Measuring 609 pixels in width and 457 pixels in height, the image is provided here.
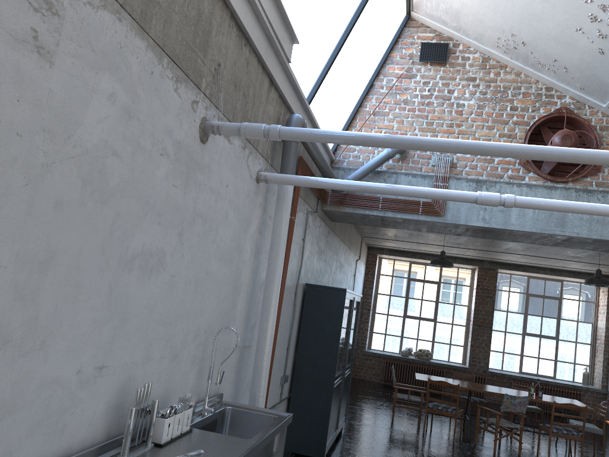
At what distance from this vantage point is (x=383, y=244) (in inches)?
588

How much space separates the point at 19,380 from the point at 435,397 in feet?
43.7

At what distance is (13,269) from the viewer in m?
1.98

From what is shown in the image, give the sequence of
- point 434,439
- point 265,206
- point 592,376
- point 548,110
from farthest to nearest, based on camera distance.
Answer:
point 592,376 > point 434,439 > point 548,110 > point 265,206

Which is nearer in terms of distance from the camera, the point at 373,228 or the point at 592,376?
the point at 373,228

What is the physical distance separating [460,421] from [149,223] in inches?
397

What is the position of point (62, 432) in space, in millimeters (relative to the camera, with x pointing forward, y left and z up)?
(2384, 1093, -921)

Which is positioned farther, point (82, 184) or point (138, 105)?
point (138, 105)

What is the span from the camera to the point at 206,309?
3884mm

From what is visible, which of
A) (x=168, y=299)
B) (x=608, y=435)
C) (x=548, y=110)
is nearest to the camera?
(x=168, y=299)

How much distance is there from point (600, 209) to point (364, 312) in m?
11.9

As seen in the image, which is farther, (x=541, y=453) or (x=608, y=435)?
(x=608, y=435)

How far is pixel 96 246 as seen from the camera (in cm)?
248

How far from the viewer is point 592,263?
1265cm

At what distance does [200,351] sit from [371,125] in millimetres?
5128

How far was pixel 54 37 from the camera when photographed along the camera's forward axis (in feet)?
6.73

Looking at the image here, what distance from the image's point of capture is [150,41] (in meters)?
2.73

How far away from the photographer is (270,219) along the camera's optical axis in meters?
5.29

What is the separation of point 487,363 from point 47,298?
14.5 metres

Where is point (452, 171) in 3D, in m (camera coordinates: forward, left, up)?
(7.65, -2.15, 0.83)

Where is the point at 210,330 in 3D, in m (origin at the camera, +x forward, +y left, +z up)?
(4.02, 0.72, -0.78)

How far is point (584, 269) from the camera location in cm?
1392

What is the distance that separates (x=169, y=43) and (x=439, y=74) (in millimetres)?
5852
